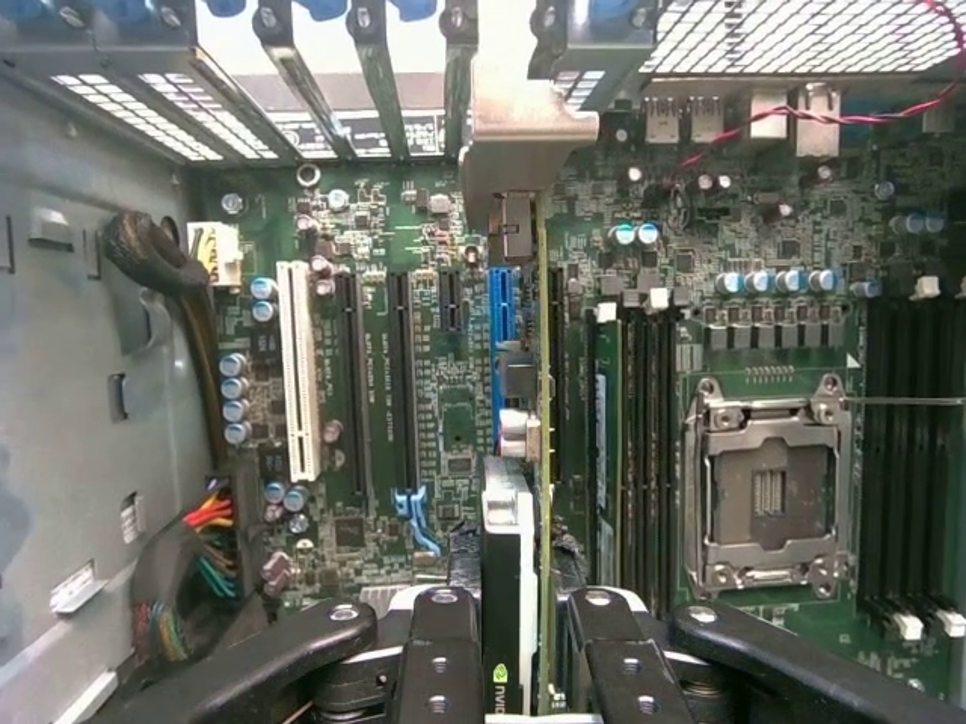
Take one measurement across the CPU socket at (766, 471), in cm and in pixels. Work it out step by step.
Actual size ~ 8.3 cm
Opposite edges: (766, 400), (766, 585)
Apparent size = 585 - 400 = 185 px
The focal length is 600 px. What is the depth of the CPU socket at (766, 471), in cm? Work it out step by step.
Depth = focal length * actual size / apparent size = 600 * 8.3 / 185 = 26.9 cm
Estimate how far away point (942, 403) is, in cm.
25.8
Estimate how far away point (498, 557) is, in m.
0.122
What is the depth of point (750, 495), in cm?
25.8
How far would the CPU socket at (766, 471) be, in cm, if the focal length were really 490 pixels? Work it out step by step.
Depth = focal length * actual size / apparent size = 490 * 8.3 / 185 = 22.0 cm
